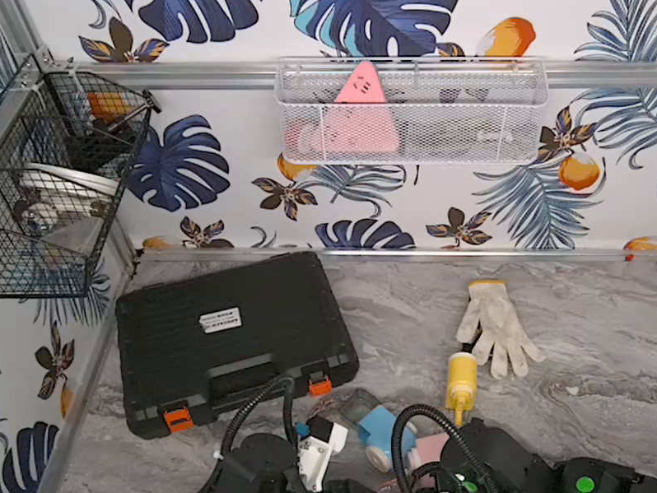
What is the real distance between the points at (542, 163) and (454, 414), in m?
0.482
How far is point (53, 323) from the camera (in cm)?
102.7
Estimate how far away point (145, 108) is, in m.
0.949
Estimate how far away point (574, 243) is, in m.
1.277
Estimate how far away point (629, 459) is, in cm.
96.7
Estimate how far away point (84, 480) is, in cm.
94.5
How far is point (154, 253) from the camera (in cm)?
128.7
